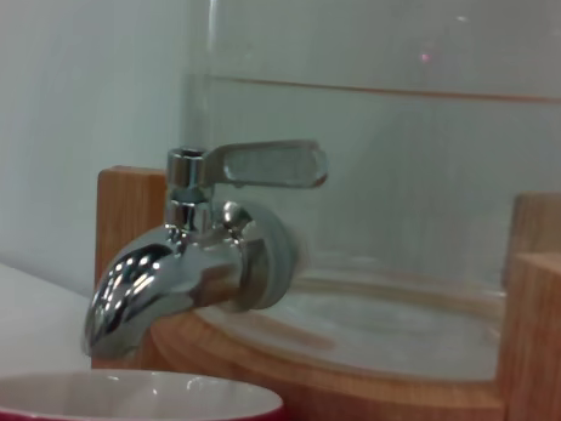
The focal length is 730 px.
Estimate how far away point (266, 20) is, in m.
0.21
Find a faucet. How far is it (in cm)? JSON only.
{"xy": [230, 255], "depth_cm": 20.6}
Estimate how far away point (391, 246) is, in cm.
21.6
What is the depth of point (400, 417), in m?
0.20
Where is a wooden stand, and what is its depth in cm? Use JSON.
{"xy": [548, 408], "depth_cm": 18.7}
